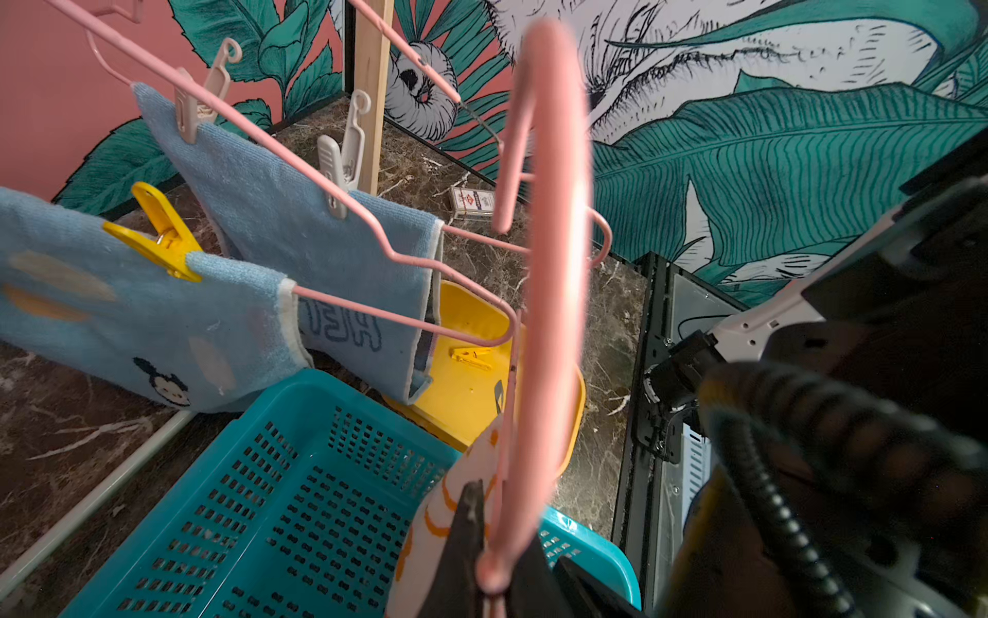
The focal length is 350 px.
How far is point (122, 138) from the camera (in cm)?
43.3
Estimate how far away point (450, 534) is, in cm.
7.4
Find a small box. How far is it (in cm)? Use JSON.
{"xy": [471, 200], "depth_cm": 61.7}
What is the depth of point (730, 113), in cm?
54.3
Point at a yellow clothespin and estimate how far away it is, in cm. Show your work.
Location: (166, 252)
Edge pixels: (148, 258), (177, 215)
Apparent span = √((177 − 148)² + (258 − 215)²) = 52 px
Actual span ≈ 2.3 cm
Distance = focal length × actual span / apparent span = 350 × 2.3 / 52 = 15.5 cm
